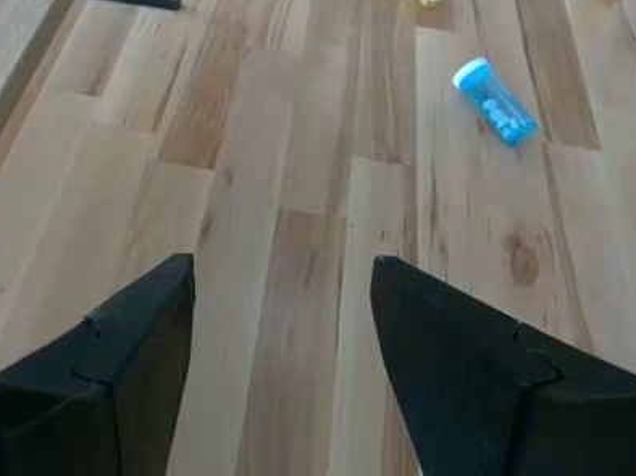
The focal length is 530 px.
With pixel columns counted from the left edge, is the blue bottle at [480, 86]'s column minus the centre column positive or negative?
Answer:
Positive.
If the gripper swept sideways toward the blue bottle at [480, 86], which of its sides, left or right, would the gripper reach last, as seen from the camera?
Answer:
Right.
